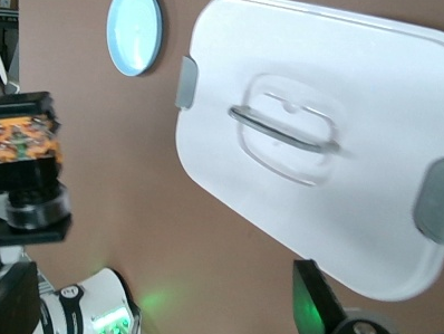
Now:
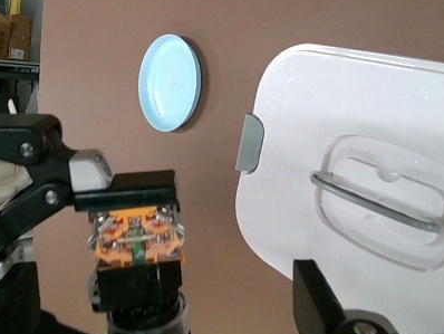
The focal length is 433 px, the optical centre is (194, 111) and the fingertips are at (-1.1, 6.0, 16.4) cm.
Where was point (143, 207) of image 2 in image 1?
[18, 117]
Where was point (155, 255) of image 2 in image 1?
[33, 153]
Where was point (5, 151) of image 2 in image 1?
out of view
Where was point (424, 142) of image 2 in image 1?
[318, 78]
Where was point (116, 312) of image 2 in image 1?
[9, 196]
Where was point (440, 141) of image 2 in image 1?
[329, 76]
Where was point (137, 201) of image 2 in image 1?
[12, 112]
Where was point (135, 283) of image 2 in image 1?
[19, 173]
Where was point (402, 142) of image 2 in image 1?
[302, 78]
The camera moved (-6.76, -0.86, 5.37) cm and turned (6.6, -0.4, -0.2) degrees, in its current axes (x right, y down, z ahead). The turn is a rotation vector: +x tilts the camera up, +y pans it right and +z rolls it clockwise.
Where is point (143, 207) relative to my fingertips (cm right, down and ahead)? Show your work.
Same point in image 1: (18, 117)
Lens distortion: small
Without the rotation = (18, 117) rotated by (-6.6, 0.4, 0.2) degrees = (20, 166)
Parallax in x = 20 - 143 = -123 px
Pixels from centre = 20 - 194 = -174 px
Depth = (focal length · move right - pixels from centre · move ahead) / parallax = (433 · (-6.76) - (-174) · 5.37) / (-123) = (-2927.08 - (-934.38)) / (-123) = -1992.7 / (-123) = 16.2 cm
Right of the camera = (x - centre x) · depth / focal length = (143 - 194) · 16.2 / 433 = -1.9 cm
Down from the camera = (y - centre y) · depth / focal length = (207 - 111) · 16.2 / 433 = 3.6 cm
From the fingertips = (right, down, depth) - fingertips = (-1.9, 3.6, 16.2) - (-1.1, 6.0, 16.4) = (-0.8, -2.4, -0.2) cm
Between the fingers? no
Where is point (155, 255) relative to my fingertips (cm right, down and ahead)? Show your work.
Same point in image 1: (33, 153)
Lens distortion: small
Without the rotation = (33, 153) rotated by (-6.6, 0.4, 0.2) degrees = (33, 203)
Parallax in x = 33 - 155 = -122 px
Pixels from centre = 33 - 194 = -161 px
Depth = (focal length · move right - pixels from centre · move ahead) / parallax = (433 · (-6.76) - (-161) · 5.37) / (-122) = (-2927.08 - (-864.57)) / (-122) = -2062.51 / (-122) = 16.9 cm
Right of the camera = (x - centre x) · depth / focal length = (155 - 194) · 16.9 / 433 = -1.5 cm
Down from the camera = (y - centre y) · depth / focal length = (255 - 111) · 16.9 / 433 = 5.6 cm
From the fingertips = (right, down, depth) - fingertips = (-1.5, 5.6, 16.9) - (-1.1, 6.0, 16.4) = (-0.4, -0.4, 0.5) cm
Between the fingers? maybe
